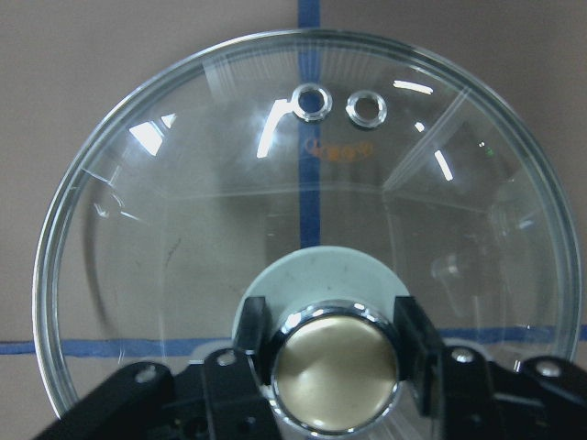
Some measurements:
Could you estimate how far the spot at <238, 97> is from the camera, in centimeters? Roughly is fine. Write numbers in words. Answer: Twenty centimetres.
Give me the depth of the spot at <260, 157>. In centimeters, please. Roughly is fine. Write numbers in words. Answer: Twenty-one centimetres.
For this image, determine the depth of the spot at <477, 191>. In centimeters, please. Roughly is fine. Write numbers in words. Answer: Twenty-two centimetres.
